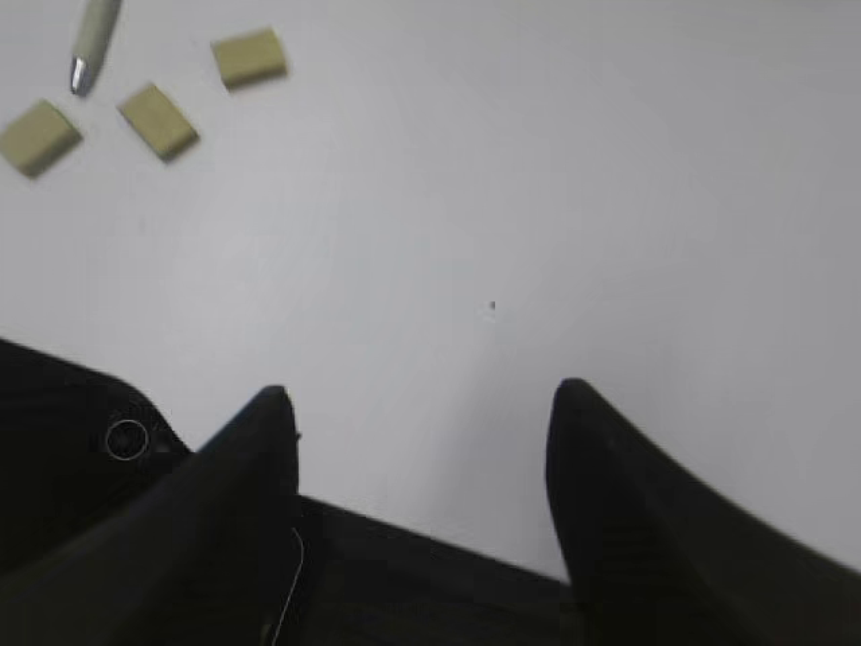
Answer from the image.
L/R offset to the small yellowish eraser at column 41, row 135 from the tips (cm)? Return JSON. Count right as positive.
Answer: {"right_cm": -17.1}
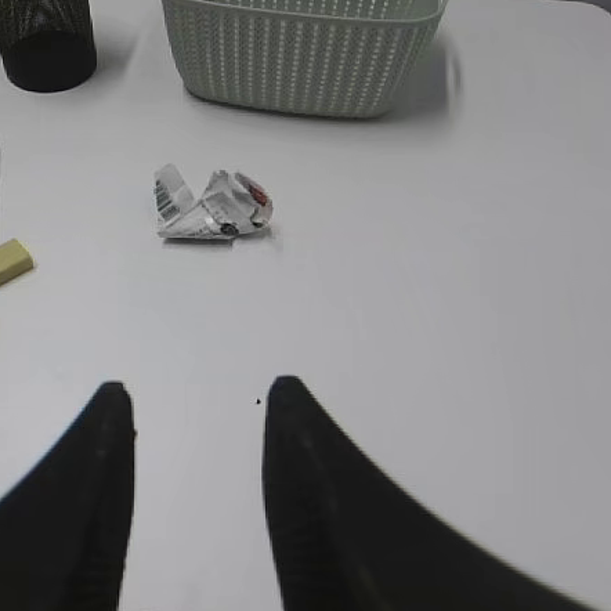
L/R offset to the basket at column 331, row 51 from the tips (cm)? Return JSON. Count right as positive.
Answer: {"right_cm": 9.5}
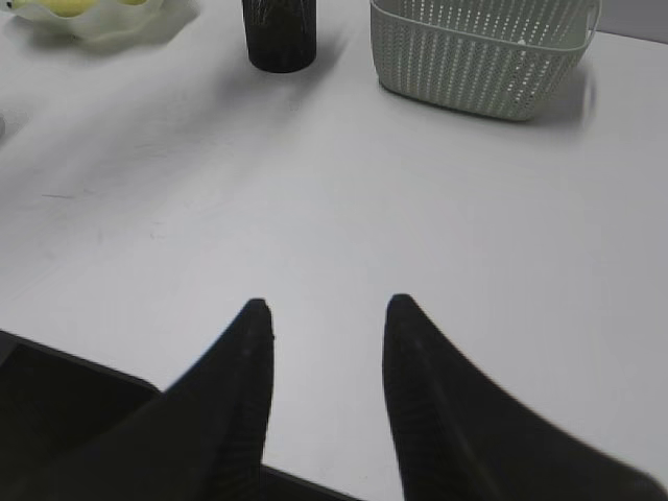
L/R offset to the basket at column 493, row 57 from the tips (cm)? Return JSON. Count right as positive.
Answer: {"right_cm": 14.7}
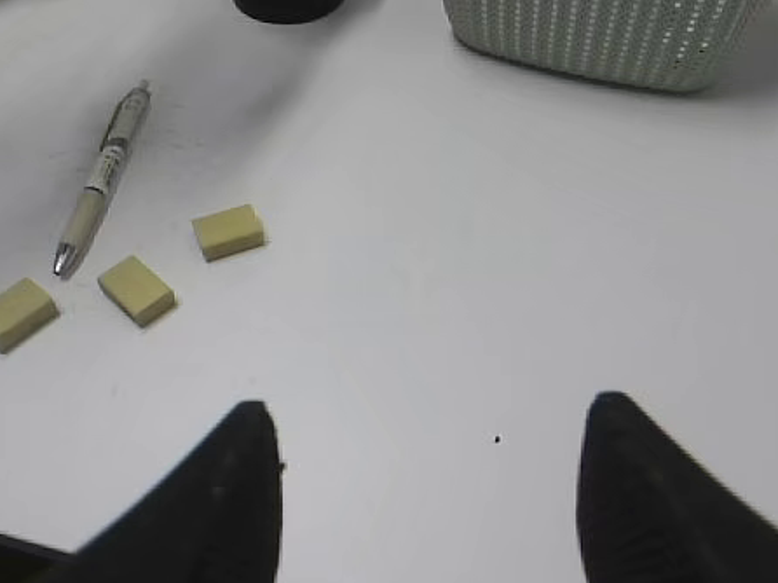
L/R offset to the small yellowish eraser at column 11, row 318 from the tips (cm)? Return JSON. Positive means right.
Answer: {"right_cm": -18.4}
